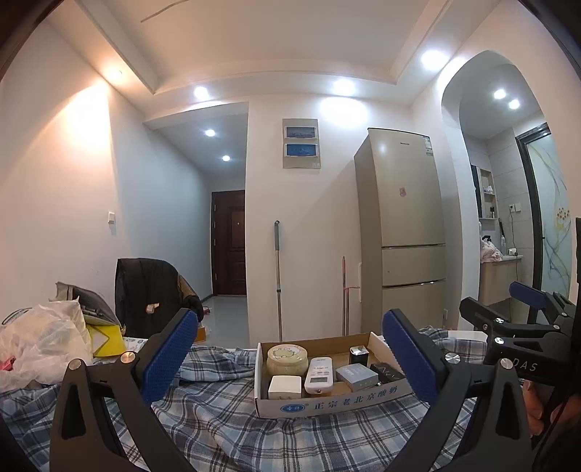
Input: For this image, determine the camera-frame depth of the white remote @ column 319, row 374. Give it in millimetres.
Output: About 300mm.
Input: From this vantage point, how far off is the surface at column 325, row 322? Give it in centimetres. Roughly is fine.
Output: Approximately 175cm.
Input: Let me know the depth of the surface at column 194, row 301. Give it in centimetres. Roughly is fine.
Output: The surface at column 194, row 301 sits about 138cm away.
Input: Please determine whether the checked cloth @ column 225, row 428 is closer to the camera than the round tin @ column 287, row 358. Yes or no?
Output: yes
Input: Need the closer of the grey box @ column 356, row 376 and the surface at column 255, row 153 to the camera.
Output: Looks like the grey box @ column 356, row 376.
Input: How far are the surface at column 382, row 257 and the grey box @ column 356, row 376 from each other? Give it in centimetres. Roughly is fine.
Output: They're about 112cm apart.
